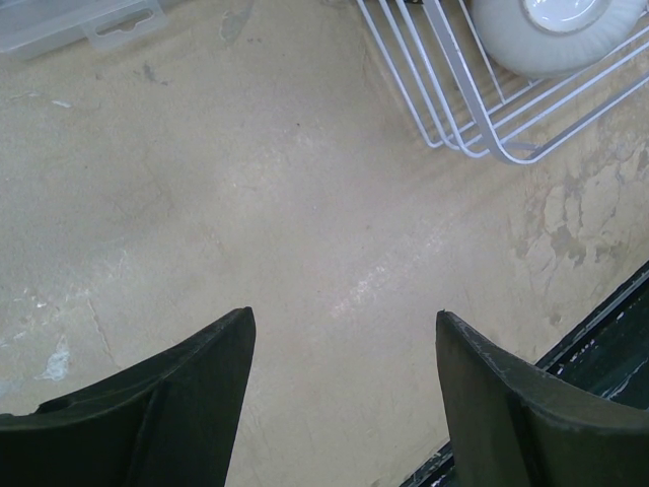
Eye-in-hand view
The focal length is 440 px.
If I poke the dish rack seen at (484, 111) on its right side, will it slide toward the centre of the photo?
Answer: Yes
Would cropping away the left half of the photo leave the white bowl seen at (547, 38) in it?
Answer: Yes
